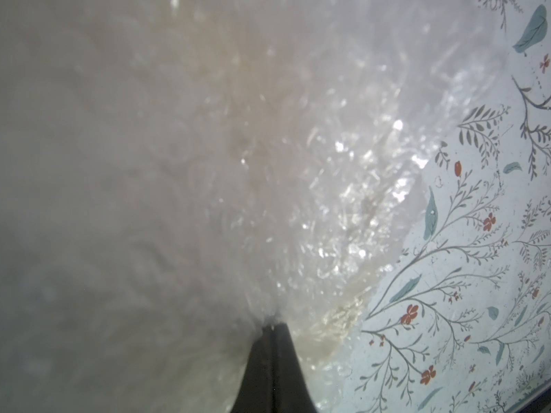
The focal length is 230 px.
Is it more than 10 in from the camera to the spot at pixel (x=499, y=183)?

No.

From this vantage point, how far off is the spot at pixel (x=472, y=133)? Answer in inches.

5.1 in.

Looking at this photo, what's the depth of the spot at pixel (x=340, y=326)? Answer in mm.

131 mm.

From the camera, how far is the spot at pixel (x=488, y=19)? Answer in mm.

113 mm.

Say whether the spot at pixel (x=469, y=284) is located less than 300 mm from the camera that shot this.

Yes.

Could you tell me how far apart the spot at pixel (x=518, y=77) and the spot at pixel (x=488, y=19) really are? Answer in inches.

1.7 in.

